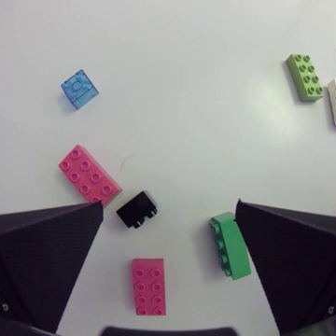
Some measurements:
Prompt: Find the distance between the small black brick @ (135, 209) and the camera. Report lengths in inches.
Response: 7.1in

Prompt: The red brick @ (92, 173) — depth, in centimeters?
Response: 19.4cm

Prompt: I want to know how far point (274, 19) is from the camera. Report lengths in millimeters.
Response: 236mm

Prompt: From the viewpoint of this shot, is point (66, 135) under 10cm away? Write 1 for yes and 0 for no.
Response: 0

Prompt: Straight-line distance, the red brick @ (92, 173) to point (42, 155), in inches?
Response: 3.1in

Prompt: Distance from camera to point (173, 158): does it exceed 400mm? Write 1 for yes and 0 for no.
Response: 0

